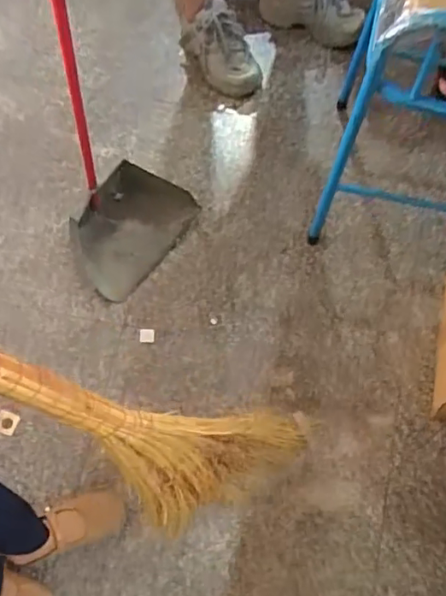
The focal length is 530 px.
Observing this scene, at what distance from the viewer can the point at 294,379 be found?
1.080 meters

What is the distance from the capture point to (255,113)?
139.1cm

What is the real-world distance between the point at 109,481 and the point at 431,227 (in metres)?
0.891

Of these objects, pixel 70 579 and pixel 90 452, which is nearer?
pixel 70 579

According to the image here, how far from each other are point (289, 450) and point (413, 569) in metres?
0.374

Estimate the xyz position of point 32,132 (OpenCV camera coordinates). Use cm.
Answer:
(-44.6, -36.7, 141.5)

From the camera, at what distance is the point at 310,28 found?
1.424 m

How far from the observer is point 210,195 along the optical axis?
1.297 meters

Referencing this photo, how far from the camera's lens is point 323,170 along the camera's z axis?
4.172ft

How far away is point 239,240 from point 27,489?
680 mm

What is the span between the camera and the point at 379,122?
1.319 m

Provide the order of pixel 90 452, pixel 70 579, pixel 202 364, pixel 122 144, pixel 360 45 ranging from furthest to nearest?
1. pixel 122 144
2. pixel 360 45
3. pixel 202 364
4. pixel 90 452
5. pixel 70 579

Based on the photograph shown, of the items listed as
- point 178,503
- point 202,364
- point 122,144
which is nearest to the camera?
point 178,503

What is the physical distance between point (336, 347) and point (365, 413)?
0.496 ft

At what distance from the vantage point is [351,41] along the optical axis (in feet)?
4.610

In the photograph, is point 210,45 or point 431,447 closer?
point 431,447

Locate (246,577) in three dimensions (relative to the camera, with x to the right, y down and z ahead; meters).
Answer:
(0.044, 0.526, 0.909)

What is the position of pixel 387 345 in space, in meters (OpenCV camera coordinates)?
(0.350, 0.109, 1.115)

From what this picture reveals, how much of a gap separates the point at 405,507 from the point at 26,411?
2.570 ft

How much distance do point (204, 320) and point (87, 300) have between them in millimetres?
257

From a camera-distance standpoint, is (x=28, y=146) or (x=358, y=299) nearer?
(x=358, y=299)

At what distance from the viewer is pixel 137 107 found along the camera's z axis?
4.747ft

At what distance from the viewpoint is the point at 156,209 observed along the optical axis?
4.120 ft
